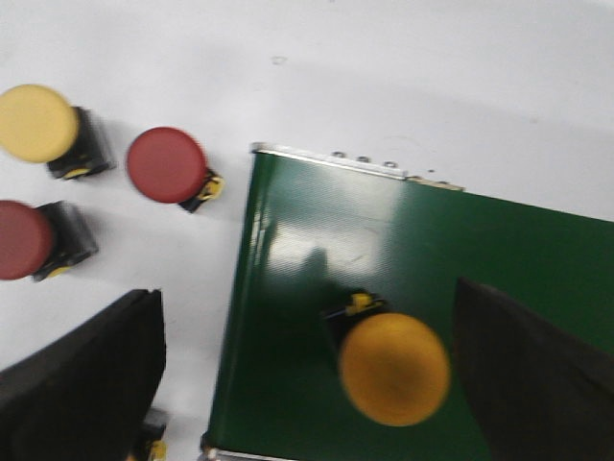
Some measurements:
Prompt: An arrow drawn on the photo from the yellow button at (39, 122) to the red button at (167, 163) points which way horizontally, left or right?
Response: Right

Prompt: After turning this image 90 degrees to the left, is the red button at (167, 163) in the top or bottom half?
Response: Bottom

